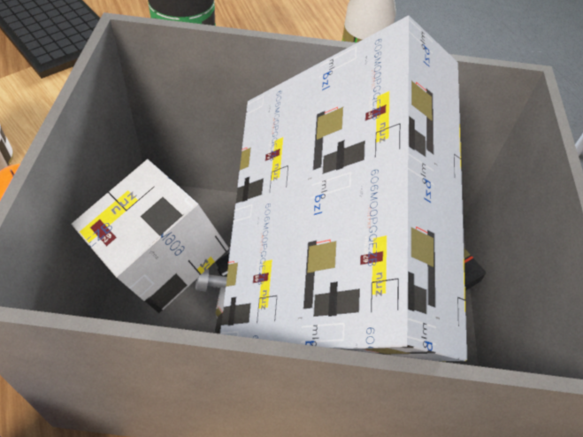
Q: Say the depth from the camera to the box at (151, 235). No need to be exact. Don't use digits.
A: Thirty-nine centimetres.
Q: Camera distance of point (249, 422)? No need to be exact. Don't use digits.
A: Forty centimetres.
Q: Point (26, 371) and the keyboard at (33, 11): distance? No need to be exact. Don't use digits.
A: Sixty-five centimetres.
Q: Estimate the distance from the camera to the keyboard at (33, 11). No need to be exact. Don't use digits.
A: Eighty-one centimetres.
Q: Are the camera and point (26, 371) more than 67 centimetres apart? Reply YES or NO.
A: NO.
